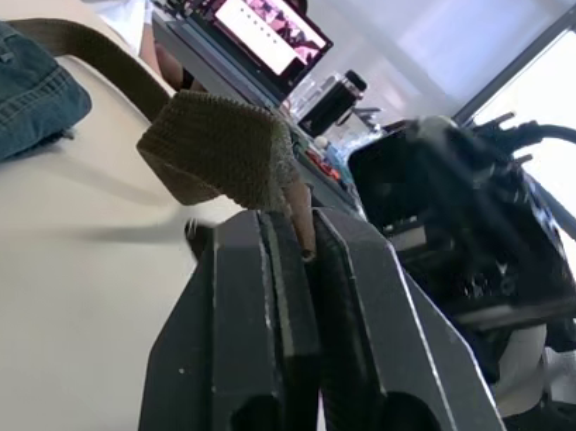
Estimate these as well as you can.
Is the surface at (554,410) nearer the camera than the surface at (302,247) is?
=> no
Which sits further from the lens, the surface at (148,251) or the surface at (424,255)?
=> the surface at (148,251)
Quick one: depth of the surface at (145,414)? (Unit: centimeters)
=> approx. 6.0 centimeters
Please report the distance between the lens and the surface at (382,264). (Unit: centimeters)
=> approx. 7.4 centimeters
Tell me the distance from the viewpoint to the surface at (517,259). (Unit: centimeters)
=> approx. 20.1 centimeters
